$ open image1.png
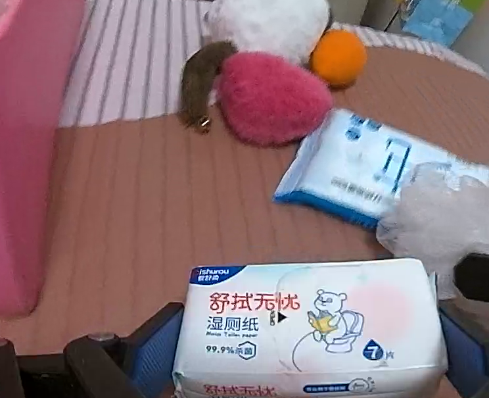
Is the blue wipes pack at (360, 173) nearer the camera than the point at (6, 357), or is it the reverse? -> point at (6, 357)
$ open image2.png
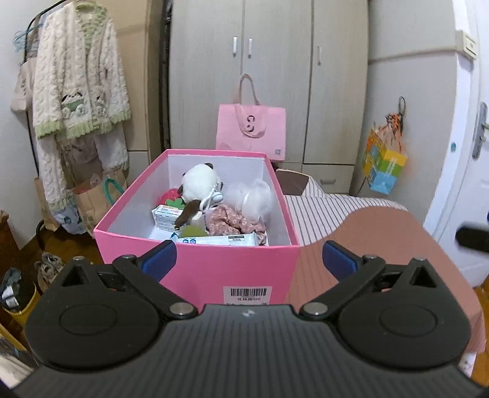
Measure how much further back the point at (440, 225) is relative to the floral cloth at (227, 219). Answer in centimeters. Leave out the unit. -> 31.7
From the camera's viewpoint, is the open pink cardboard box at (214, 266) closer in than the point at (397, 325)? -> no
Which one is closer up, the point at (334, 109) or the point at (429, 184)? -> point at (429, 184)
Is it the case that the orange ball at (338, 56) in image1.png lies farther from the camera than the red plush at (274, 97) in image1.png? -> yes
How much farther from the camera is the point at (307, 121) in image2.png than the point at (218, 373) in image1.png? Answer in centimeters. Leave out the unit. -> 98.8
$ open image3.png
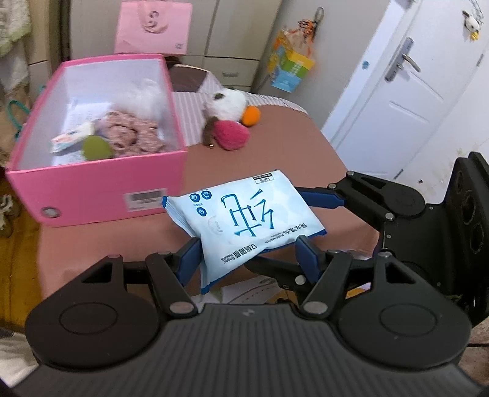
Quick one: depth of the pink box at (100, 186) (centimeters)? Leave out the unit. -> 19.9
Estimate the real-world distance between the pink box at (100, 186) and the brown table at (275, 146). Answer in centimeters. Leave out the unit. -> 33.6
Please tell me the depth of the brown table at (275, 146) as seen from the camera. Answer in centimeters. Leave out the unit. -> 44.9
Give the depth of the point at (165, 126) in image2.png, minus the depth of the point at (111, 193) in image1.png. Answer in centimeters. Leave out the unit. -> 87.8
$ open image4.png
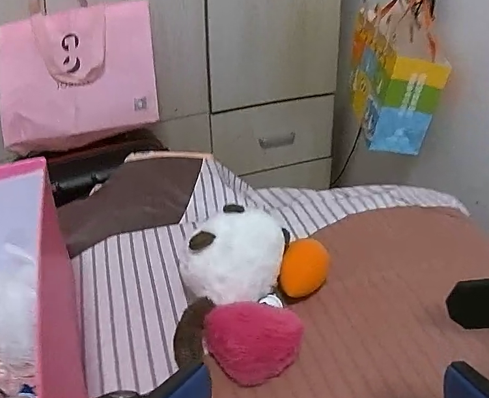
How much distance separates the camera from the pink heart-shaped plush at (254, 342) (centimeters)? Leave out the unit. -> 29.3
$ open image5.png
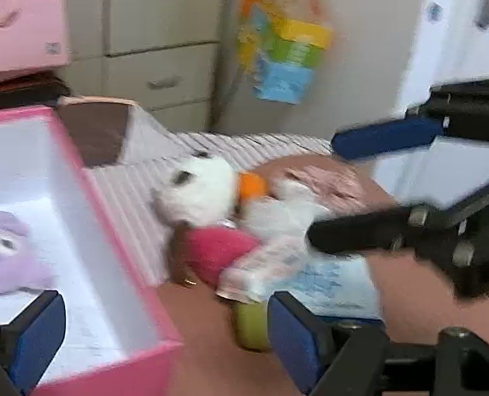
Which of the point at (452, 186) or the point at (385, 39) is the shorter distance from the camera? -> point at (385, 39)
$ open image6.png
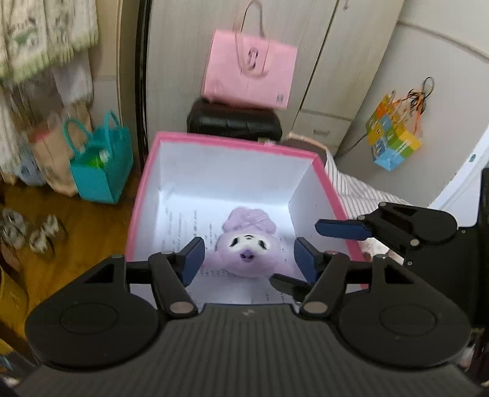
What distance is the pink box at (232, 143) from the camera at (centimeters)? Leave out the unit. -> 26.3
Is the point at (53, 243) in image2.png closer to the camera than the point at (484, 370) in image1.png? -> no
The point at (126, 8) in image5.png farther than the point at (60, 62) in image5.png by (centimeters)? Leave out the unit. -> 20.4
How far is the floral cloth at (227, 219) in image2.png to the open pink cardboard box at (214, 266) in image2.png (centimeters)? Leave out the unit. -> 14.1
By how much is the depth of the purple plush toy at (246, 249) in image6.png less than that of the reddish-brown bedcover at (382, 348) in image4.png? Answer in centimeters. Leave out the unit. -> 8.0
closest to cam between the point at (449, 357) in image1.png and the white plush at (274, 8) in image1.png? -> point at (449, 357) in image1.png
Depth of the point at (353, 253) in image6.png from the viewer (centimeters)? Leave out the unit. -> 20.0
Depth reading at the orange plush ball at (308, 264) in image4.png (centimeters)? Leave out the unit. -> 36.3
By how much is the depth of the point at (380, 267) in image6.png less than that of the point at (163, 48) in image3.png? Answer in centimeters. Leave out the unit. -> 69.4
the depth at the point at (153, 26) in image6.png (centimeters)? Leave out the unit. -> 62.8
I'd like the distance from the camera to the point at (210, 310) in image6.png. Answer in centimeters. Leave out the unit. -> 5.9
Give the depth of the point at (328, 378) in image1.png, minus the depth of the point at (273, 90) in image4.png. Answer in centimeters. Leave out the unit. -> -106.5
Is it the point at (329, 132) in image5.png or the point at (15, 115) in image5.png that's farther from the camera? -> point at (329, 132) in image5.png
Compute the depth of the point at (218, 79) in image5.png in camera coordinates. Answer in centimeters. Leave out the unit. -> 144.1
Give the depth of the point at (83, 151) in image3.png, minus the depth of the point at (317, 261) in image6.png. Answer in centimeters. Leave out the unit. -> 16.5
